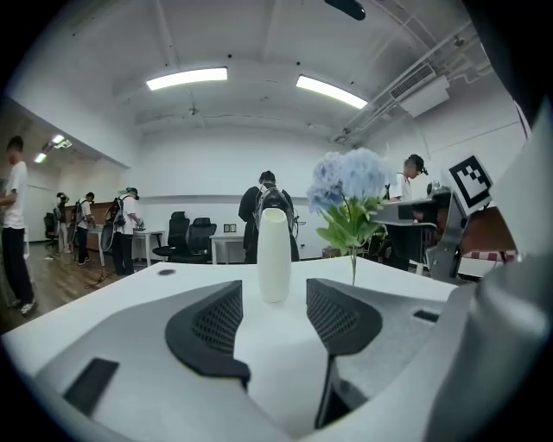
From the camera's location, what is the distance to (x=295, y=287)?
12.91 inches

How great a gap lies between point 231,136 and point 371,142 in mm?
3379

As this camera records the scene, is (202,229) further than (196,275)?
Yes

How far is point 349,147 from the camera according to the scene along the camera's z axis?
9.871 feet

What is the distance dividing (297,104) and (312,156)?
1.176 metres

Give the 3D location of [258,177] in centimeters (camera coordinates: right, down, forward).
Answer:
(-34.3, -86.6, 258.7)

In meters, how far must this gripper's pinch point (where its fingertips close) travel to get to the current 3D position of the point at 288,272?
0.151

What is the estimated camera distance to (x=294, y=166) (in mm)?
2711

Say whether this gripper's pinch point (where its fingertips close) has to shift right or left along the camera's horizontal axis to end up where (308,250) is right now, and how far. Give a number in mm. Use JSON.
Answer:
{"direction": "right", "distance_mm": 717}

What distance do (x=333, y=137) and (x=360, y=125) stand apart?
0.710 meters

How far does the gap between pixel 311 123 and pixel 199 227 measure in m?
3.042

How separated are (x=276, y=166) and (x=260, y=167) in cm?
34.8

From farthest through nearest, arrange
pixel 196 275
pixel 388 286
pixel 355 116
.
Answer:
pixel 355 116, pixel 196 275, pixel 388 286

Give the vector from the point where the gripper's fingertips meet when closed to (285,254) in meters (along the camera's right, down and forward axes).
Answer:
(0.011, 0.014, 0.139)

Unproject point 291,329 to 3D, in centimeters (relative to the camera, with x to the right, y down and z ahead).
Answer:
(2.5, 17.4, 17.0)

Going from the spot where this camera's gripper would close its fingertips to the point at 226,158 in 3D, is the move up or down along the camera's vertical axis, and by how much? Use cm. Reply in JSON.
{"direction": "up", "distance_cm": 131.9}

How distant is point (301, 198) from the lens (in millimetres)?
2778

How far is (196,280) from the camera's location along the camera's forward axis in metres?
0.334

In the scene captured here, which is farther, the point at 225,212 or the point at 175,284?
the point at 225,212

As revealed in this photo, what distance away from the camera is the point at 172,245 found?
6.732 feet

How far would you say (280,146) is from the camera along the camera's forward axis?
2653mm

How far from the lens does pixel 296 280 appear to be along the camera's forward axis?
0.368m

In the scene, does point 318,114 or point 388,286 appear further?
point 318,114

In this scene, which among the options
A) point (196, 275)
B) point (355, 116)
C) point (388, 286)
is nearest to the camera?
point (388, 286)

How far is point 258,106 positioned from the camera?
2107mm

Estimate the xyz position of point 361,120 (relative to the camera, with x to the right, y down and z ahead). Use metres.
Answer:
(1.893, -2.191, 2.153)

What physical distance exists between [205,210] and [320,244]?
8.579 ft
